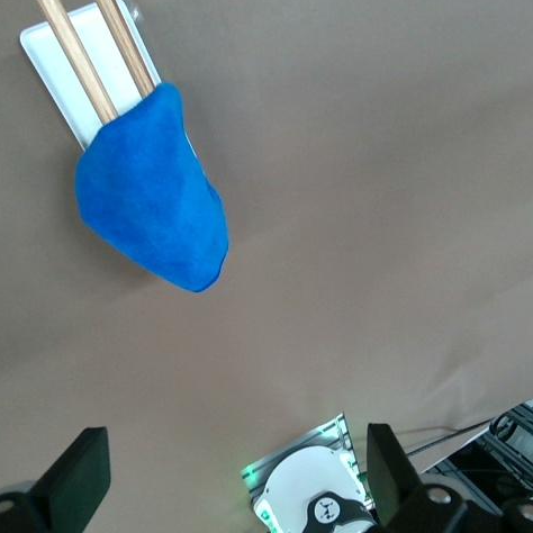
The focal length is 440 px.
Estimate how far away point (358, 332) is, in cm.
69.2
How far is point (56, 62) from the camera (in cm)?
42.6
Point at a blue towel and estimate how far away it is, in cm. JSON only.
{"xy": [145, 195], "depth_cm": 36.3}
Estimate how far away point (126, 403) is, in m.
0.574
